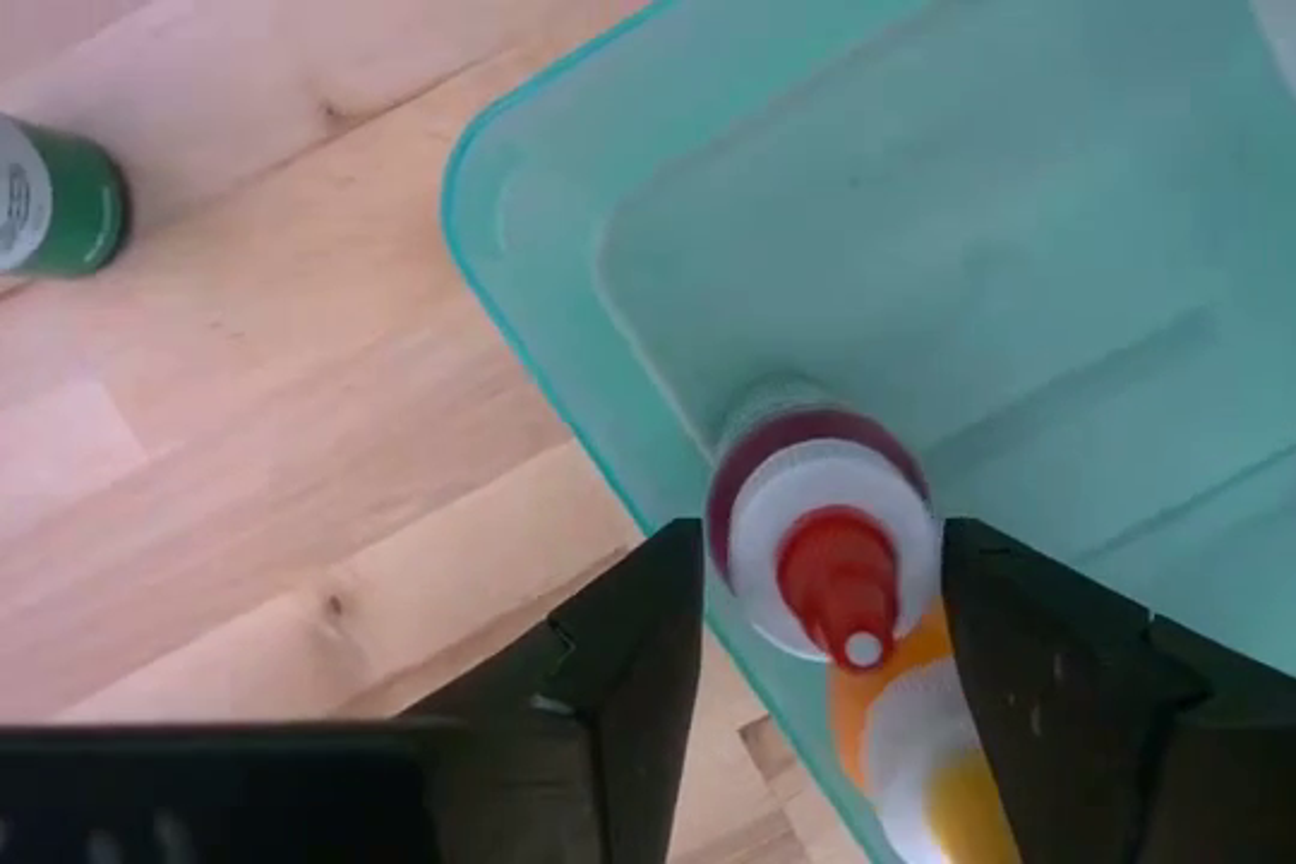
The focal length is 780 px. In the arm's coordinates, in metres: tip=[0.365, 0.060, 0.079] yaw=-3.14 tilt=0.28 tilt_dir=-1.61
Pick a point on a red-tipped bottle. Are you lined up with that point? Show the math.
Red-tipped bottle: pixel (817, 541)
Spot straight below the gripper: (838, 562)
Offset right in the picture: about -0.004 m
Offset up in the picture: about 0.006 m
Picture right, in the arm's axes = (cos(yaw), sin(yaw)) = (cos(-3.14), sin(-3.14)) = (-1.000, -0.002)
Picture up, in the arm's axes = (-sin(yaw), cos(yaw)) = (0.002, -1.000)
Move = offset right * picture right + offset up * picture up = -0.004 * (-1.000, -0.002) + 0.006 * (0.002, -1.000) = (0.004, -0.006) m
Target = tip + move = (0.365, 0.060) + (0.004, -0.006) = (0.369, 0.054) m
Distance to move = sqrt(0.004^2 + (-0.006)^2) = 0.007 m
Lined up (within 0.02 m)? 0.007 < 0.02, so yes
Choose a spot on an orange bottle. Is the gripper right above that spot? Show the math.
Orange bottle: pixel (925, 745)
Spot straight below the gripper: (838, 562)
Offset right in the picture: about 0.012 m
Offset up in the picture: about -0.023 m
Picture right, in the arm's axes = (cos(yaw), sin(yaw)) = (cos(-3.14), sin(-3.14)) = (-1.000, -0.002)
Picture up, in the arm's axes = (-sin(yaw), cos(yaw)) = (0.002, -1.000)
Move = offset right * picture right + offset up * picture up = 0.012 * (-1.000, -0.002) + (-0.023) * (0.002, -1.000) = (-0.012, 0.023) m
Target = tip + move = (0.365, 0.060) + (-0.012, 0.023) = (0.353, 0.083) m
Distance to move = sqrt((-0.012)^2 + 0.023^2) = 0.026 m
Lined up (within 0.02 m)? 0.026 >= 0.02, so no
